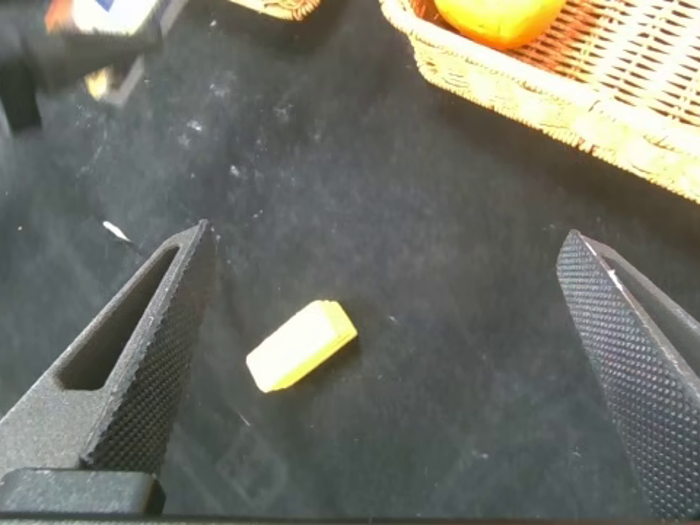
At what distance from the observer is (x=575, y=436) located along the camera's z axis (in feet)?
0.823

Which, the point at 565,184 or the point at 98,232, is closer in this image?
the point at 565,184

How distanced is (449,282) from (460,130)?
97mm

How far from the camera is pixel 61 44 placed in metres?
0.233

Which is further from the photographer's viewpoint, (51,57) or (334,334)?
(334,334)

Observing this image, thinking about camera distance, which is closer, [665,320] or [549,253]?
[665,320]

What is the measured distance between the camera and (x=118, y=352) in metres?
0.092

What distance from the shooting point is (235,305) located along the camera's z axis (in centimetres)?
35.7

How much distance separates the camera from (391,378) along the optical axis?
0.299 metres

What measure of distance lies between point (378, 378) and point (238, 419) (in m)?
0.115

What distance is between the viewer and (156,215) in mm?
402

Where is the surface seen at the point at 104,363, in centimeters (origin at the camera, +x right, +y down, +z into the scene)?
(-4.5, 1.9, 8.7)

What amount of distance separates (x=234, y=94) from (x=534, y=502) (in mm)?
353

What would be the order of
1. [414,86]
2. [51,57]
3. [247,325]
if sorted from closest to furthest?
[51,57] → [414,86] → [247,325]

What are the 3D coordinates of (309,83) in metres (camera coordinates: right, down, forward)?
(-0.030, -0.133, 0.354)

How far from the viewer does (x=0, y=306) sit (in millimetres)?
478

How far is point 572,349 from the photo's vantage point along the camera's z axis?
0.843 feet

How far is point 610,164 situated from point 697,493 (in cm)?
23.3

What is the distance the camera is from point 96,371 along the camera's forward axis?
0.085 m

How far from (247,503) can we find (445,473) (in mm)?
147

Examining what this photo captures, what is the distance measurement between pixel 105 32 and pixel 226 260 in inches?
6.73

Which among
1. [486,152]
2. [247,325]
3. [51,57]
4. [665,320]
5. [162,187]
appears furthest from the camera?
[162,187]

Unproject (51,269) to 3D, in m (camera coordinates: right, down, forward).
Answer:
(-0.285, 0.006, 0.450)
